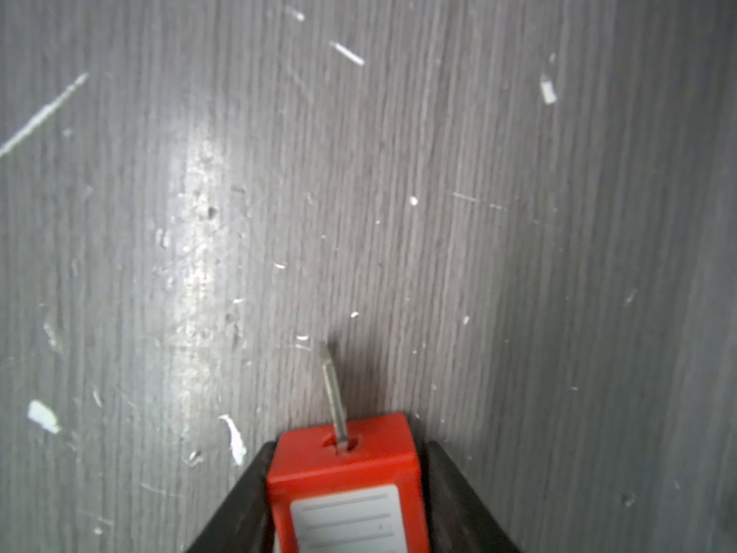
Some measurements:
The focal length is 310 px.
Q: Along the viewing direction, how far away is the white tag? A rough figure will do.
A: I'd say 3 in.
